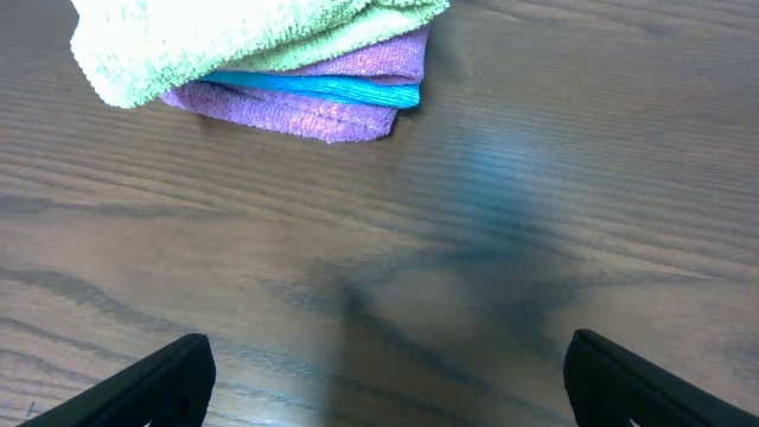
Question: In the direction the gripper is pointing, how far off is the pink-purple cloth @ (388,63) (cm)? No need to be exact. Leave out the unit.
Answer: 13

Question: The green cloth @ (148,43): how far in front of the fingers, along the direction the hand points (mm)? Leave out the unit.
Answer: 107

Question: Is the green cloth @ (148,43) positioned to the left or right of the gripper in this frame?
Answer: left

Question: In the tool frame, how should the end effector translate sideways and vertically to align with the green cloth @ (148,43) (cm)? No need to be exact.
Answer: left 10, up 7

